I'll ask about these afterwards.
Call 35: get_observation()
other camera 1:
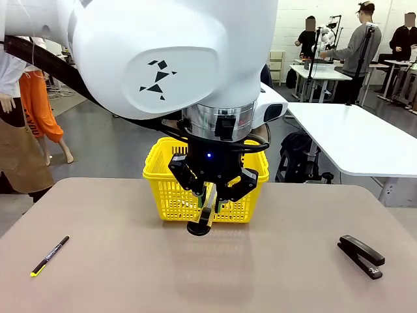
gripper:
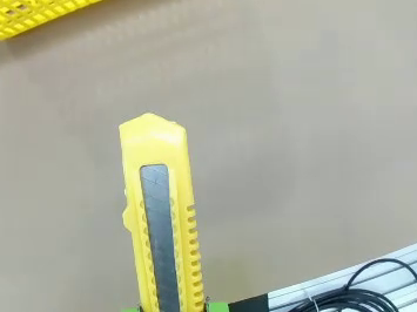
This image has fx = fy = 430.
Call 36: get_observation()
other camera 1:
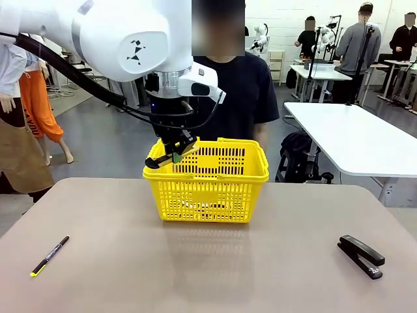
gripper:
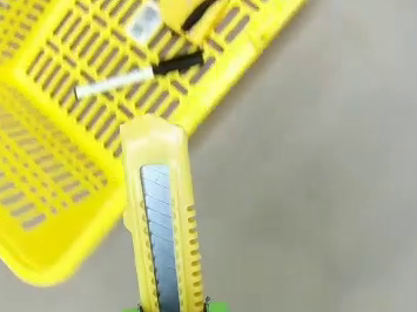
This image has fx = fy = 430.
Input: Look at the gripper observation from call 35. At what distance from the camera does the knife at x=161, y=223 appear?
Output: ~13.0 centimetres
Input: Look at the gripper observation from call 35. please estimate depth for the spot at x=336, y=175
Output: ~42.3 centimetres
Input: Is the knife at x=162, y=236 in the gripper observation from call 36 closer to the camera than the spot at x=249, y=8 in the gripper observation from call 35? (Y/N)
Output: Y
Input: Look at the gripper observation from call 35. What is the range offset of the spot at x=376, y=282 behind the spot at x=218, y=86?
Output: ~13.2 centimetres
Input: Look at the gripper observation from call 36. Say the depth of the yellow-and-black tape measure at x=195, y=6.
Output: ~38.1 centimetres
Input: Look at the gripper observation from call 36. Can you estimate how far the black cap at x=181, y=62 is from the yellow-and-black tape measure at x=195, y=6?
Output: ~5.6 centimetres
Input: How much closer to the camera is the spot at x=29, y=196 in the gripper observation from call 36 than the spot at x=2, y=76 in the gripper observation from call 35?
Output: 12.3 centimetres
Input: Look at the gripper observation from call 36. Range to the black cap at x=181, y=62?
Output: ~40.0 centimetres
